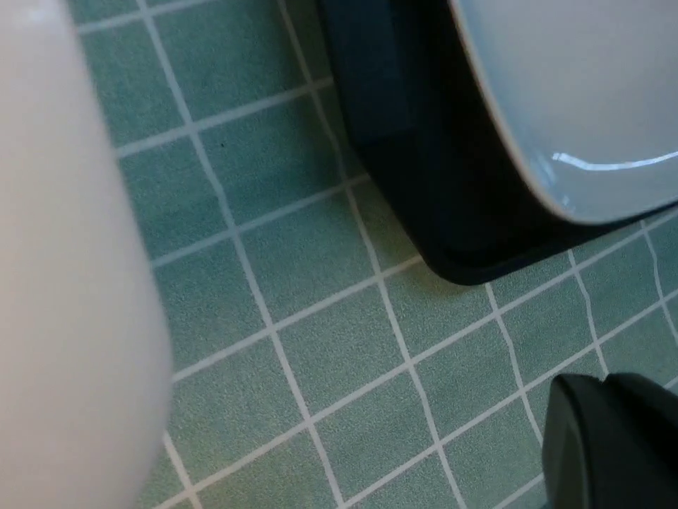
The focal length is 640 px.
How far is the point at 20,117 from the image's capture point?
0.072 meters

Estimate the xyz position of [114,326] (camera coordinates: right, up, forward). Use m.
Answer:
(-0.027, -0.009, 0.076)

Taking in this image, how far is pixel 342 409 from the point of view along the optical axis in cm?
25.1

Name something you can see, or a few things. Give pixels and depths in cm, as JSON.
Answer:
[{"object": "plate", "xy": [603, 92], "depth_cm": 29.6}]

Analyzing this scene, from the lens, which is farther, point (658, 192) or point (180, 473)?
point (658, 192)

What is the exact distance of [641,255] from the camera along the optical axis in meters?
0.319

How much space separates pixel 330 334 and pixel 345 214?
4.7cm

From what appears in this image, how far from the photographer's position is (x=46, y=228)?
0.240ft

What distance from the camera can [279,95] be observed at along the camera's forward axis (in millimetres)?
236

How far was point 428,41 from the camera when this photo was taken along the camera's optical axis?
0.252 metres

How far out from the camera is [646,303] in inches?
12.68

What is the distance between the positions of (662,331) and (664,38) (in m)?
0.148

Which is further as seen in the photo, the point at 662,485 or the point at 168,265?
the point at 168,265

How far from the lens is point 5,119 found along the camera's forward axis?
72 mm

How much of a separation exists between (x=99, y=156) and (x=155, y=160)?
5.75 inches

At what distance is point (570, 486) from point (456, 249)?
16.3cm

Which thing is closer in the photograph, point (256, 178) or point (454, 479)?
point (256, 178)

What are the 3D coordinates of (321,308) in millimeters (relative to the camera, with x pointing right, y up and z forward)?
(-7, -21, 246)
